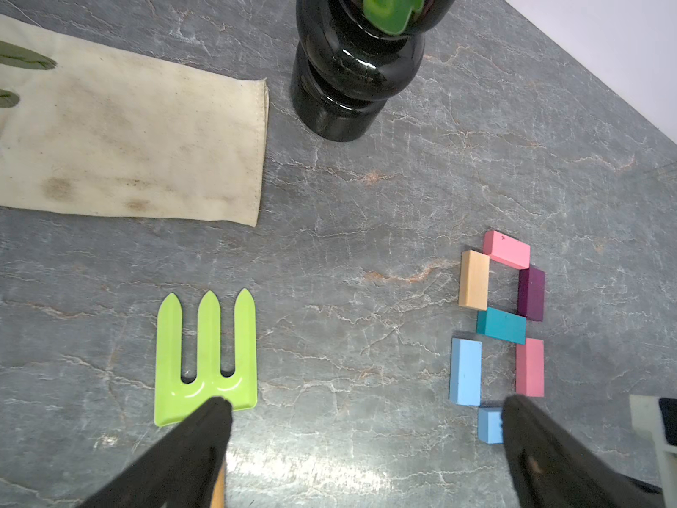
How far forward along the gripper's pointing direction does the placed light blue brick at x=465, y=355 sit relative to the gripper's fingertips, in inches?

The placed light blue brick at x=465, y=355: 6.2 in.

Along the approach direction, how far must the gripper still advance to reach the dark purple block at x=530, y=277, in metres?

0.238 m more.

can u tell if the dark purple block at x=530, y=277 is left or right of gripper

Pretty sure it's right.

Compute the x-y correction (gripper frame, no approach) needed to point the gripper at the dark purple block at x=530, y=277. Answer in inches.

Aligning the claw with the dark purple block at x=530, y=277 in gripper coordinates takes 8.3 in to the right and 3.9 in down.

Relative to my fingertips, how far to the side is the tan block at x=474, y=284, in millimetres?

It comes to 128 mm to the right.

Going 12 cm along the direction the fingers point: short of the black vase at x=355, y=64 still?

yep

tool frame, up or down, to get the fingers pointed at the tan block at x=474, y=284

To aim directly at the tan block at x=474, y=284, the end effector must shift, in its own frame, down.

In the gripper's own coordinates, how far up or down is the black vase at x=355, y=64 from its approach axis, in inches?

For the arm to point straight at the black vase at x=355, y=64, its up/down shift in the end effector's frame is 4.2 in up.

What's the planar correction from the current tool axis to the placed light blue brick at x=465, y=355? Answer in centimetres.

It's 11.1 cm to the right and 13.9 cm down.

